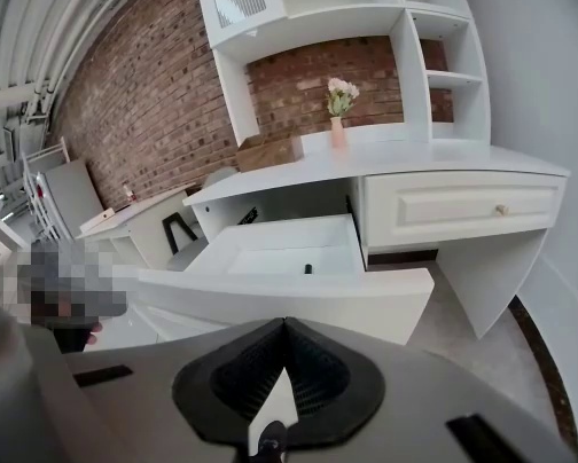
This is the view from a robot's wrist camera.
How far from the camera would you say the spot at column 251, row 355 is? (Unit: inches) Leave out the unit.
2.8
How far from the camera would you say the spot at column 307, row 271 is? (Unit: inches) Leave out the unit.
14.2
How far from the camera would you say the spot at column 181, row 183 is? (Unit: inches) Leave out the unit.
44.1
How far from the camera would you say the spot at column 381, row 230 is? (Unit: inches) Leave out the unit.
12.4
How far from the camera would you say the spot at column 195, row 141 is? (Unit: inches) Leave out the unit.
37.3
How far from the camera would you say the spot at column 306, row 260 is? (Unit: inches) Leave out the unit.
15.9
